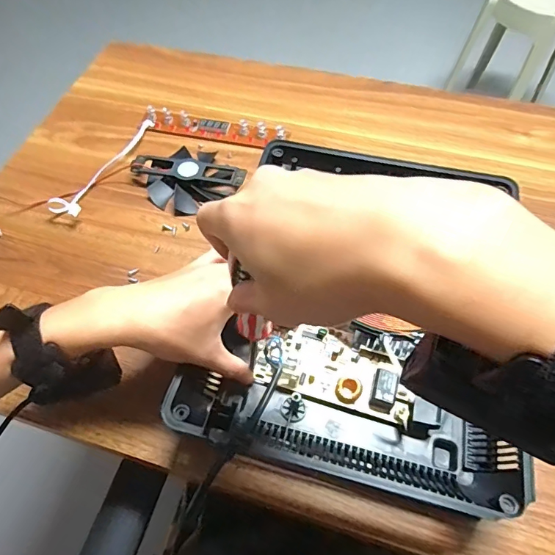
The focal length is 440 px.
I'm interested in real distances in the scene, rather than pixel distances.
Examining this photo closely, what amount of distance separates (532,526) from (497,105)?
53.6 cm

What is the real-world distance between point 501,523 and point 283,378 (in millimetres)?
203

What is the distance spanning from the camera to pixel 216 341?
353 millimetres

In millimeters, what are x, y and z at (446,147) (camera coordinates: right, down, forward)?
(220, -170, 592)

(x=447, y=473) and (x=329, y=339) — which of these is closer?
(x=447, y=473)

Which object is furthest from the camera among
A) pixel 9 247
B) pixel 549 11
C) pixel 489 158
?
pixel 549 11

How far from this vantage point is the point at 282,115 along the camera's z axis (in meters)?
0.623

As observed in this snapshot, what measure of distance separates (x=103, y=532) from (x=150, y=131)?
48.6 centimetres

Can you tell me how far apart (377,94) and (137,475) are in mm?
579

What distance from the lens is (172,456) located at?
0.372 metres

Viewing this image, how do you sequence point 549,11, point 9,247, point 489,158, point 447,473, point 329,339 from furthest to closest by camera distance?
point 549,11 → point 489,158 → point 9,247 → point 329,339 → point 447,473

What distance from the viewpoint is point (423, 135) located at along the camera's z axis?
1.988ft

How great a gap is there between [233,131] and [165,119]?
0.321ft

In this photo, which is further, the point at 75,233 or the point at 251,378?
the point at 75,233

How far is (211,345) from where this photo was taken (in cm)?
35.0

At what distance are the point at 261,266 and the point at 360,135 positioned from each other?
465 millimetres

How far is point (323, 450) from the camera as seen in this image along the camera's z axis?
1.171ft

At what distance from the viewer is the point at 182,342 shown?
0.335 metres

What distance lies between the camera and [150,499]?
43.0cm

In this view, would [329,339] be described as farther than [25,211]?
No

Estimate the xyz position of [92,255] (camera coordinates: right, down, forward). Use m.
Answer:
(-0.210, -0.025, 0.485)

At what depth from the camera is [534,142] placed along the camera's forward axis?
600 millimetres

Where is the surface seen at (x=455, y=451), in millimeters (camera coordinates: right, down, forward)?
(147, 144, 368)
